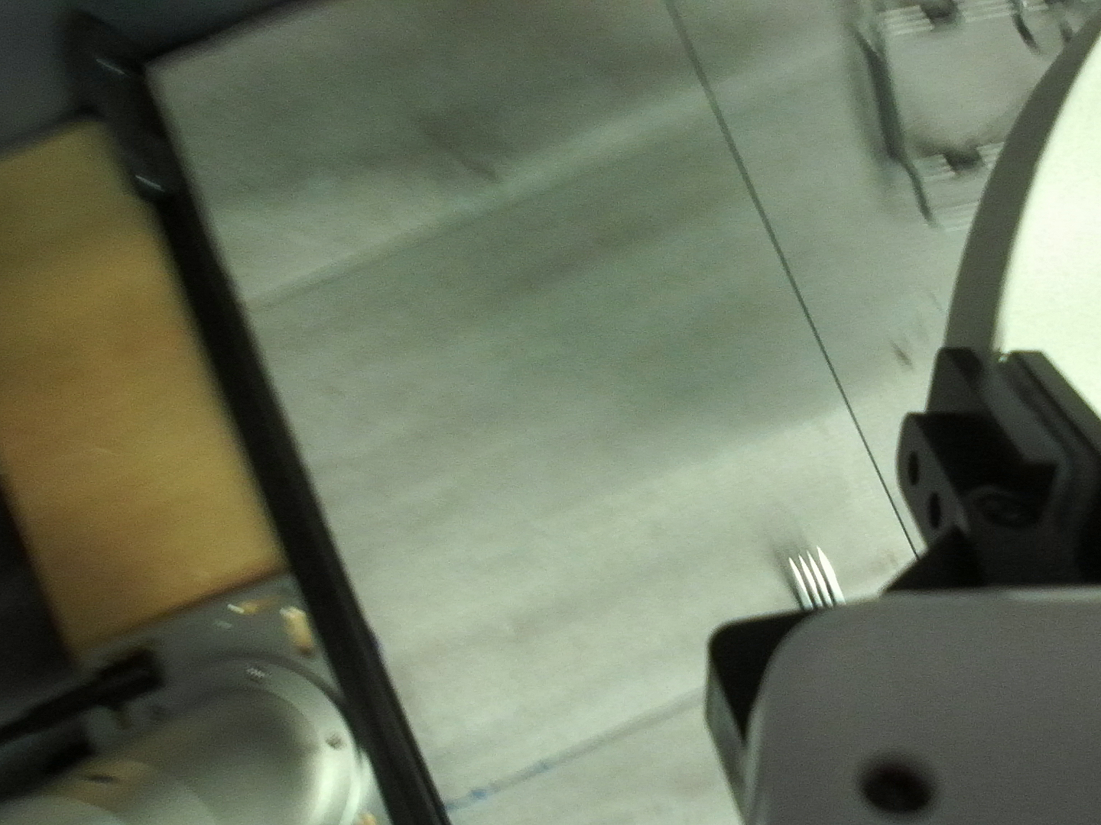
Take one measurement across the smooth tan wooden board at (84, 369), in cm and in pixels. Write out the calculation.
True size ~ 27.9 cm
Opposite edges: (4, 157), (176, 609)
Size in the image = sqrt((176 - 4)**2 + (609 - 157)**2) = 484 px
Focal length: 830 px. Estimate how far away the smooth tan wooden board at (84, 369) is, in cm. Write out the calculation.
Depth = focal length * true size / size in the image = 830 * 27.9 / 484 = 47.8 cm
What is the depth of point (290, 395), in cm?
46.4
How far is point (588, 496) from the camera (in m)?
0.462
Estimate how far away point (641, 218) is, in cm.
47.1
